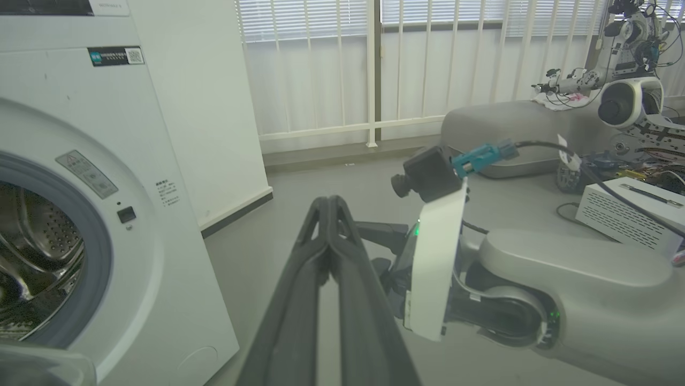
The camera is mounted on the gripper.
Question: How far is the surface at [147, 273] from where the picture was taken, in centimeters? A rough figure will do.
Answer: 46 cm

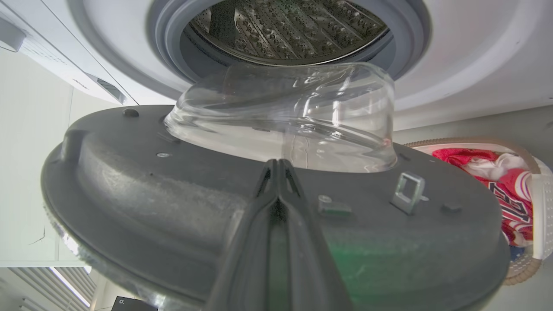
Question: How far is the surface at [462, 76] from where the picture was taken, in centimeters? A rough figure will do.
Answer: 25 cm

